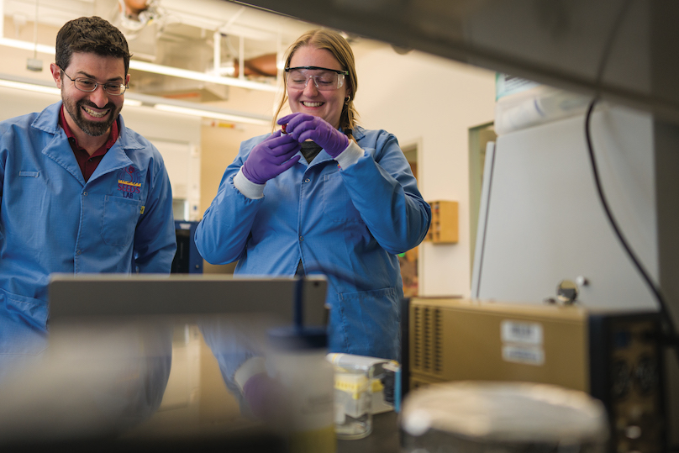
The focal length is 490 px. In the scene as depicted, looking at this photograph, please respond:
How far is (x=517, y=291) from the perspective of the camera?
83cm

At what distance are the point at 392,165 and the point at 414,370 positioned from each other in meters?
0.80

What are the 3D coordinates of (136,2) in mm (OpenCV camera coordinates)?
(-1769, -1955, 4254)

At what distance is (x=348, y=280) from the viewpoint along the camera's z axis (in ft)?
4.06

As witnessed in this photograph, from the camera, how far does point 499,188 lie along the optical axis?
2.83ft

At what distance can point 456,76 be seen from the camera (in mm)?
4798

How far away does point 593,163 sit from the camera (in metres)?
0.69

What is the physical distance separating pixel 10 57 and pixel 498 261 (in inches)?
222

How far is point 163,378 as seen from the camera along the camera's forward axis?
56 cm

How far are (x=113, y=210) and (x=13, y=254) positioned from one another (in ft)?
0.95

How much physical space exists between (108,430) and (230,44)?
5.95 meters

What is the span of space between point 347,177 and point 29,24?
5.78 m

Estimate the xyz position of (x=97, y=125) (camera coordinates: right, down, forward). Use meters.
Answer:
(-0.75, -0.31, 1.51)

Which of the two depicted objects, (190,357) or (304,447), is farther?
(190,357)

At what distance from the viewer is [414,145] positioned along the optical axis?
5.43 metres

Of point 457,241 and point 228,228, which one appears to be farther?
point 457,241

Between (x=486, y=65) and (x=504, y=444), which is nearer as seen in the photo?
(x=504, y=444)

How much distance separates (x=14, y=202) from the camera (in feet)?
4.59

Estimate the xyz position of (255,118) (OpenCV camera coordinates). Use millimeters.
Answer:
(-837, -1073, 4867)

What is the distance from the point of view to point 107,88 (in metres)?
1.48

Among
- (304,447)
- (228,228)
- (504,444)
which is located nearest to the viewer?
(504,444)

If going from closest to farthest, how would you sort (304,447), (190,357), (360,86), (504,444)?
1. (504,444)
2. (304,447)
3. (190,357)
4. (360,86)

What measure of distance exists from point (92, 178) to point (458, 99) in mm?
3954
